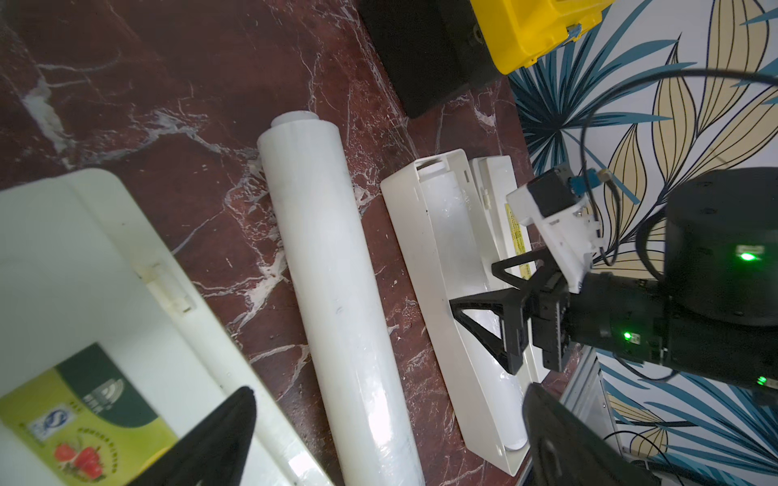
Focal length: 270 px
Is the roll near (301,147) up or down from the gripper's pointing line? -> Up.
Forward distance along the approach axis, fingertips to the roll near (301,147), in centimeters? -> 14.7 cm.
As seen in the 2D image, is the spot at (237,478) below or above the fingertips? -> Below.
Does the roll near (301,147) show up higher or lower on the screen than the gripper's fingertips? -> Higher.
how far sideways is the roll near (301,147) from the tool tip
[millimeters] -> Left: 64 mm.
